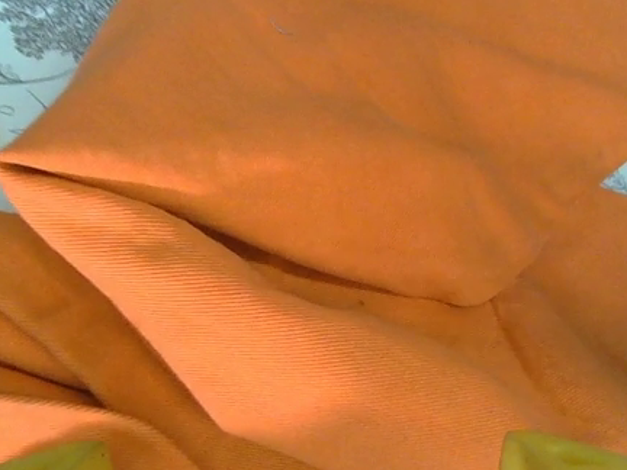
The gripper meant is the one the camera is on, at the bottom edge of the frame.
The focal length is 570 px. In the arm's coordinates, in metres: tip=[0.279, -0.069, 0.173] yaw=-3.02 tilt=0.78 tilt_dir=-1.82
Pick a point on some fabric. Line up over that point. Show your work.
Fabric: pixel (314, 261)
Where the gripper would land: (185, 434)
Gap right in the picture ≈ 0.045 m
Gap up in the picture ≈ 0.066 m
Picture right, in the arm's axes = (cos(yaw), sin(yaw)) = (cos(-3.02), sin(-3.02)) = (-0.993, -0.121)
Picture up, in the arm's axes = (-sin(yaw), cos(yaw)) = (0.121, -0.993)
Move = gap right × picture right + gap up × picture up = 0.045 × (-0.993, -0.121) + 0.066 × (0.121, -0.993) = (-0.037, -0.071) m
Target = tip + move = (0.279, -0.069) + (-0.037, -0.071) = (0.242, -0.140) m
Distance to move = √((-0.037)² + (-0.071)²) = 0.080 m
Already lined up (within 0.02 m)? 0.080 ≥ 0.02, so no
